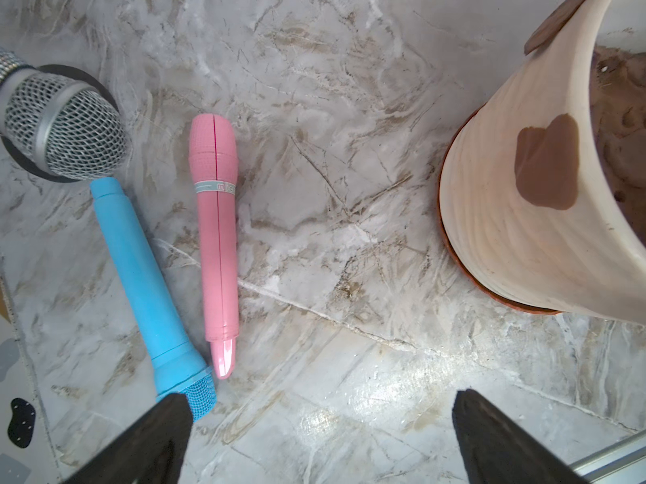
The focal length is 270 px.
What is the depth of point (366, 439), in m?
0.281
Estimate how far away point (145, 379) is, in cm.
27.7
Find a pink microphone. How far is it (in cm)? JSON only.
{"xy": [213, 160], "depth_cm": 25.1}
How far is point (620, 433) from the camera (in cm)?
28.9
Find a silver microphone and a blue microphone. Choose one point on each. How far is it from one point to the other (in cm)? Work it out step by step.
Silver microphone: pixel (44, 109), depth ≈ 13.3 cm
Blue microphone: pixel (181, 370), depth ≈ 24.4 cm
Difference across the image ≈ 16.5 cm
Depth difference = 24.4 − 13.3 = 11.1 cm
Straight-line distance = √(difference across the image² + depth difference²) = √(16.5² + 11.1²) = 19.9 cm
